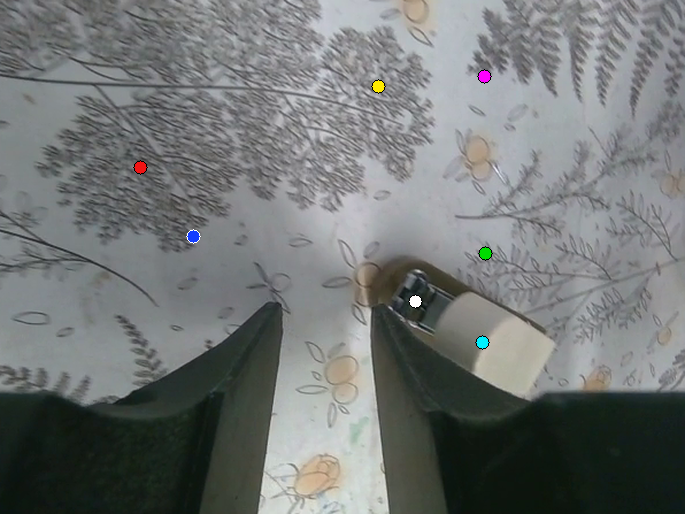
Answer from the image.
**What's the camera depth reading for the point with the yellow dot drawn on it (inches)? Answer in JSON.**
{"value_in": 5.8}

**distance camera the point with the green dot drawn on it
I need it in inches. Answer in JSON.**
{"value_in": 6.9}

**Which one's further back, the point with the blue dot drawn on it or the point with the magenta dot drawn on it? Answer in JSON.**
{"value": "point with the magenta dot drawn on it"}

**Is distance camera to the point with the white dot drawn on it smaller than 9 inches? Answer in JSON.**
{"value": true}

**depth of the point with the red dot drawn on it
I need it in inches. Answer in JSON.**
{"value_in": 5.0}

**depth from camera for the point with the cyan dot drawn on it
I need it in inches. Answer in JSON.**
{"value_in": 4.6}

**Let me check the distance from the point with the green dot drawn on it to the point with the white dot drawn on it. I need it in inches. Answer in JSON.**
{"value_in": 1.8}

